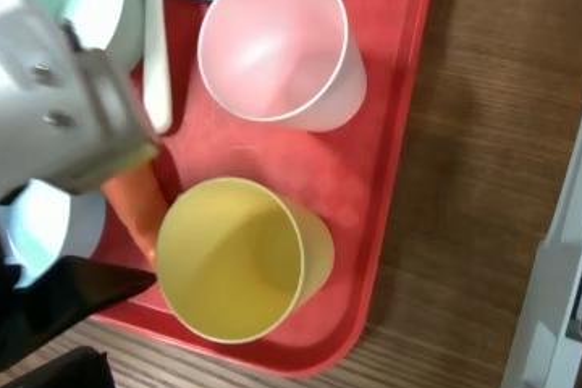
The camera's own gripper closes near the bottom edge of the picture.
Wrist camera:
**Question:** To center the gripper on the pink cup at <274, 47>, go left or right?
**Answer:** I'd say left.

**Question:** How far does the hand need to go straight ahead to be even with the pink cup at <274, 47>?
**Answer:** About 0.228 meters, forward only.

